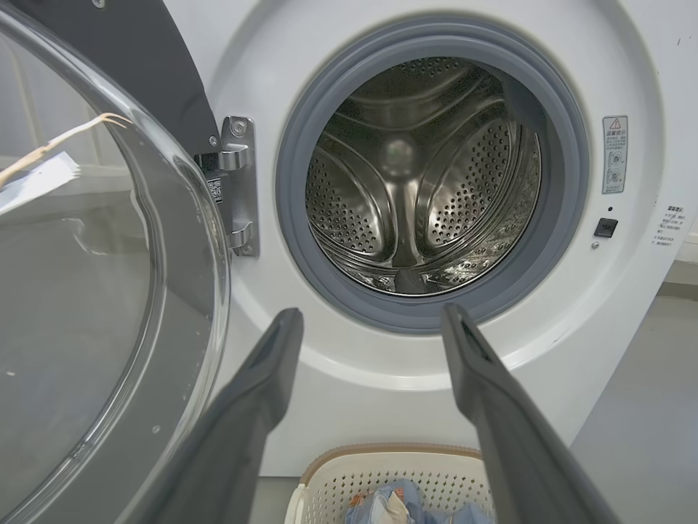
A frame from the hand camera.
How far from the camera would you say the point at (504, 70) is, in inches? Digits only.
11.6
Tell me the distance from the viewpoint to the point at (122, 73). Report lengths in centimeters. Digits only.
19.0
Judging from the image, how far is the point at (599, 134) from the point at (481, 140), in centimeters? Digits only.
29.0
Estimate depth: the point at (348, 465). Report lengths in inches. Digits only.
18.3
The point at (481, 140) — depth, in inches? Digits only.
23.5
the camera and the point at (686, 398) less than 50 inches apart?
Yes.
